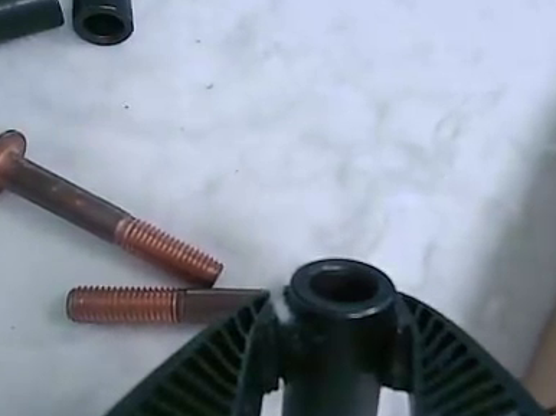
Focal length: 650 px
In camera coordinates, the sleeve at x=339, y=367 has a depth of 117 mm.
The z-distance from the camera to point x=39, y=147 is 205 mm.
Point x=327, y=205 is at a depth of 203 mm.
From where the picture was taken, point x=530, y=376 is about 178 mm away.
